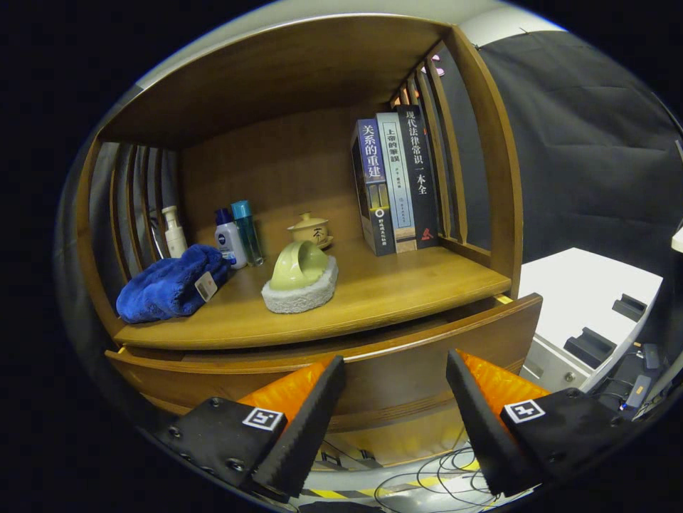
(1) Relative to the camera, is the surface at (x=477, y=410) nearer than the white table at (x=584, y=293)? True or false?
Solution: True.
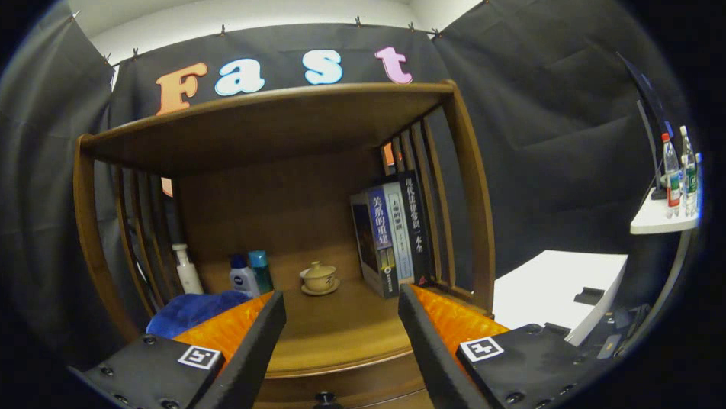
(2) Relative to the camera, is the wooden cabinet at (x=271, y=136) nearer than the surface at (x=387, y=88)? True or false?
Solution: False.
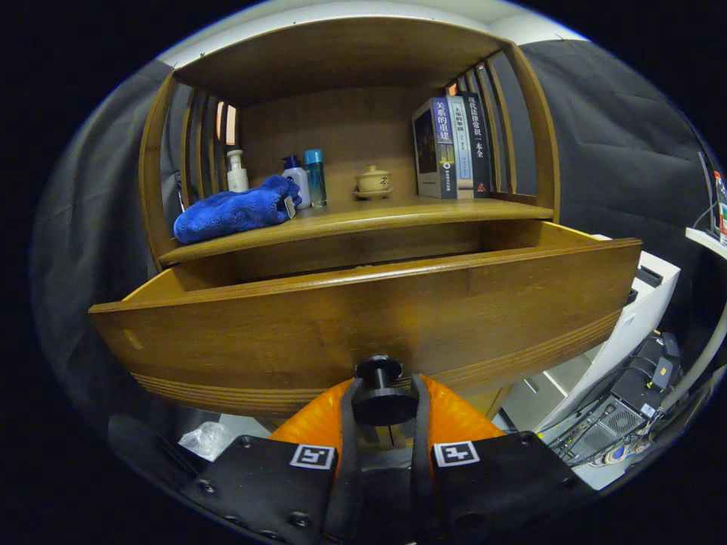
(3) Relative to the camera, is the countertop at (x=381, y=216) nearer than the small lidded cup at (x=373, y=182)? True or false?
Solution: True.
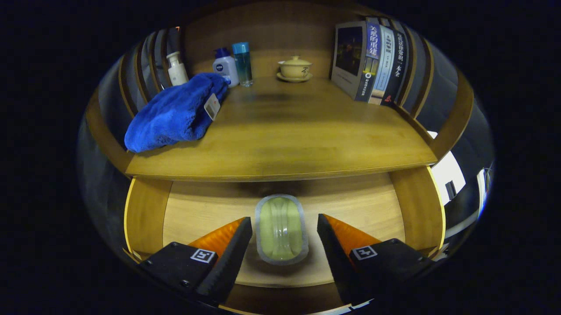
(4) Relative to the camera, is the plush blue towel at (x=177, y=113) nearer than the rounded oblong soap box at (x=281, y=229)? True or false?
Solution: True.
